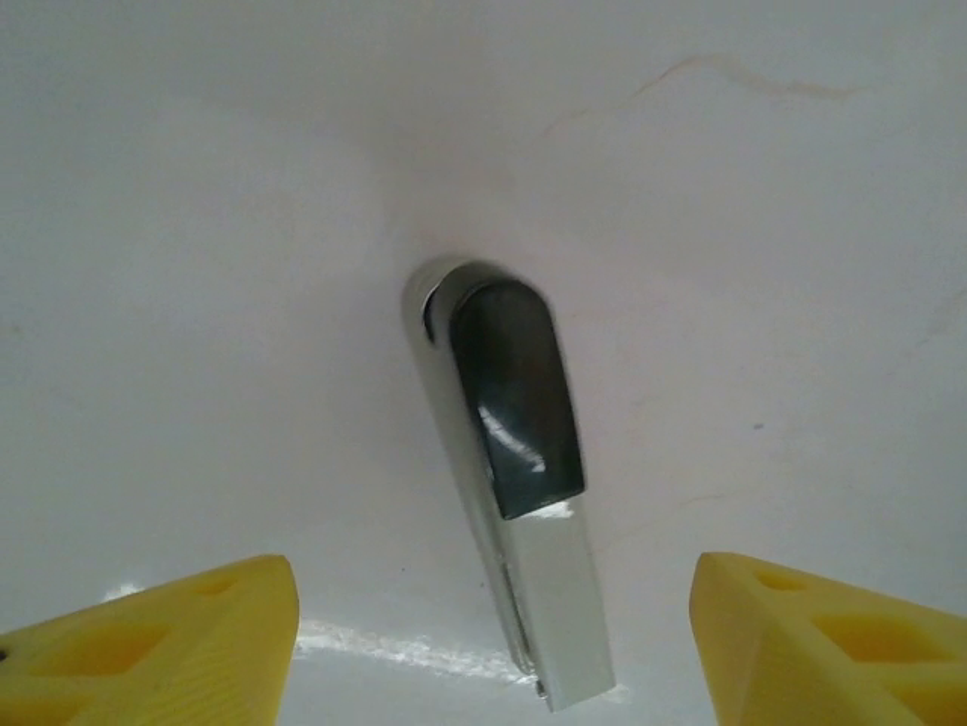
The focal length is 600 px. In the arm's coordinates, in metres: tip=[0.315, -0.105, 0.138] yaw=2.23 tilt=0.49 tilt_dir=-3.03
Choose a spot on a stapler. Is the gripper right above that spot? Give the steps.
Stapler: pixel (514, 484)
Going straight down, the gripper lands at: (404, 454)
Offset right in the picture ≈ 0.022 m
Offset up in the picture ≈ 0.001 m
Picture right, in the arm's axes = (cos(yaw), sin(yaw)) = (cos(2.23), sin(2.23)) = (-0.612, 0.790)
Picture up, in the arm's axes = (-sin(yaw), cos(yaw)) = (-0.790, -0.612)
Move = offset right * picture right + offset up * picture up = 0.022 * (-0.612, 0.790) + 0.001 * (-0.790, -0.612) = (-0.014, 0.017) m
Goal = tip + move = (0.315, -0.105) + (-0.014, 0.017) = (0.301, -0.088) m
Distance to move = sqrt((-0.014)^2 + 0.017^2) = 0.022 m
Lined up (within 0.02 m)? 0.022 >= 0.02, so no
